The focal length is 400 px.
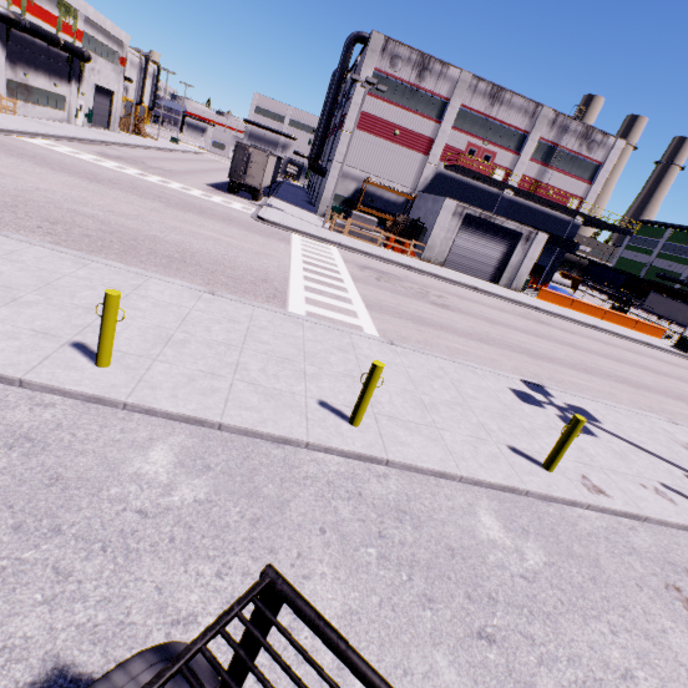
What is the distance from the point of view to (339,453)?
20.1 ft

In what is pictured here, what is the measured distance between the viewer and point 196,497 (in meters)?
4.58

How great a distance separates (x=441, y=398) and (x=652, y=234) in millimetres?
94828

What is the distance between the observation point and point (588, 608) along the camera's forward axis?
519 centimetres

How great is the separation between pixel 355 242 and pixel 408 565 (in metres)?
25.3

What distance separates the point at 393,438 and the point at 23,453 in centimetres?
506

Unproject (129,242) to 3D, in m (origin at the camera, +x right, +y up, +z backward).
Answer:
(-6.81, 3.23, -12.26)

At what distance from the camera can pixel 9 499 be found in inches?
150

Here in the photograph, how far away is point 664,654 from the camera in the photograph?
16.3ft

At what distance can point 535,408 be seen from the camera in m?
10.4

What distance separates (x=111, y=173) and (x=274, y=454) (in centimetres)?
2359

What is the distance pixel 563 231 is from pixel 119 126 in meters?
57.6

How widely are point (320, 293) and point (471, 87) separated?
98.6 ft

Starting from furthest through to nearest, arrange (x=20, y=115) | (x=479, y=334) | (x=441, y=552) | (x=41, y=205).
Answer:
(x=20, y=115)
(x=479, y=334)
(x=41, y=205)
(x=441, y=552)

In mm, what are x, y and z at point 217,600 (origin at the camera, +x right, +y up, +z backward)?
(-1158, -2324, -3689)

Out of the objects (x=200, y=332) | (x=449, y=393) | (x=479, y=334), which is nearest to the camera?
(x=200, y=332)

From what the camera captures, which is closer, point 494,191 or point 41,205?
point 41,205

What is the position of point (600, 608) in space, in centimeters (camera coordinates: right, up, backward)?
(320, -331, -526)

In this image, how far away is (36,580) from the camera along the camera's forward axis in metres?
3.31

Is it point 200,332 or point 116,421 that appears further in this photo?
point 200,332

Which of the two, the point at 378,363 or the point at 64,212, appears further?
the point at 64,212

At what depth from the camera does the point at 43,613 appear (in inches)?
123

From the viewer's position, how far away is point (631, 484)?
8.38 meters
